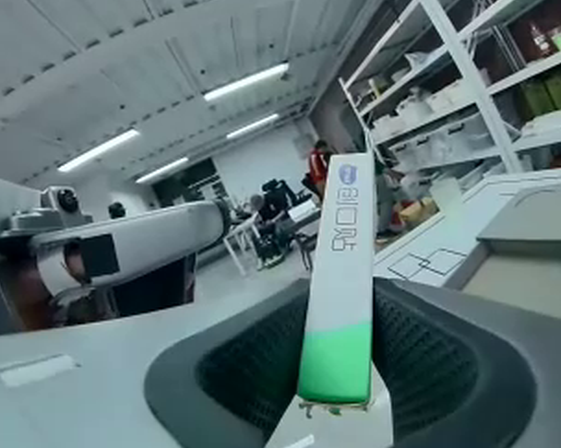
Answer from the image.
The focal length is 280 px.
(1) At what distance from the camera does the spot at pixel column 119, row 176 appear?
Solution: In this image, the depth of the spot at pixel column 119, row 176 is roughly 5.572 metres.
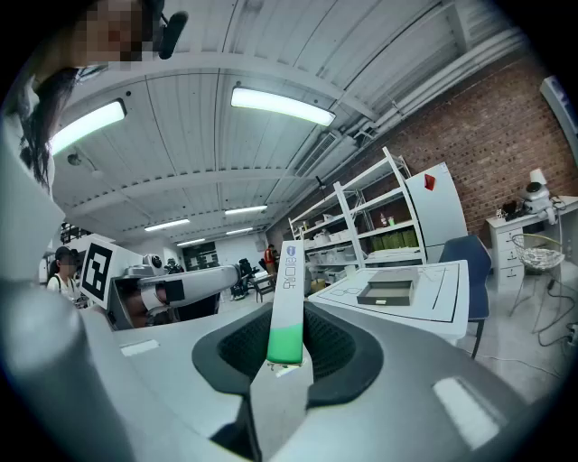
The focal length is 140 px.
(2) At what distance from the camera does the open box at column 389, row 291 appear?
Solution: In this image, the depth of the open box at column 389, row 291 is roughly 0.550 metres.
